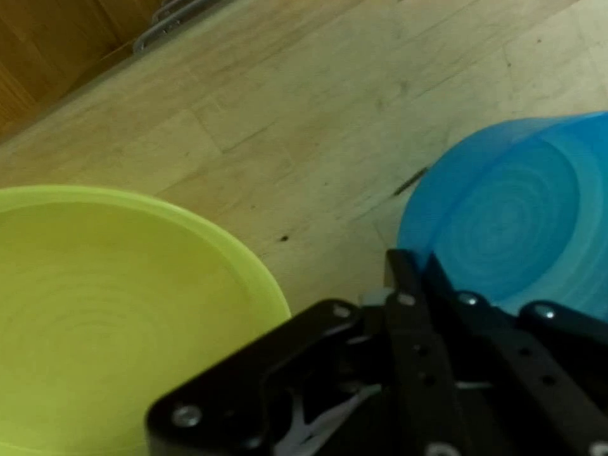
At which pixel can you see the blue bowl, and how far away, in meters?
(586,208), 0.191 meters

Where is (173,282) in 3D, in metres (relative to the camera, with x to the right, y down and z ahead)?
(-0.060, 0.025, 0.216)

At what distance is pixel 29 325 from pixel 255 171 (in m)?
0.12

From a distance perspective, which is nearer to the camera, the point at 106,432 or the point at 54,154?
the point at 54,154

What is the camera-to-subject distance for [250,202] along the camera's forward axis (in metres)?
0.21

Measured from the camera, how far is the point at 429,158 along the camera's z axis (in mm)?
217

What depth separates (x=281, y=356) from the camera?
4.01 inches

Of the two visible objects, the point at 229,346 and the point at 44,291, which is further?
the point at 229,346

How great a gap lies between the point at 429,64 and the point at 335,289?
117 mm

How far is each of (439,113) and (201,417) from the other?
169 mm

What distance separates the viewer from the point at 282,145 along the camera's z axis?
0.20 meters

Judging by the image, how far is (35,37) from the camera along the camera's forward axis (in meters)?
0.93

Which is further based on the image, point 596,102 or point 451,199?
point 596,102

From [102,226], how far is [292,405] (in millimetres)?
129

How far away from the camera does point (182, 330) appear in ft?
0.76

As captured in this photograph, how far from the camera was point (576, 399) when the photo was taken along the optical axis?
80mm

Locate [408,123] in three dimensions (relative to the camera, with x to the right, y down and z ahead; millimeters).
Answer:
(47, -47, 206)

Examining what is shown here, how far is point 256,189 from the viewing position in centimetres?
20.4
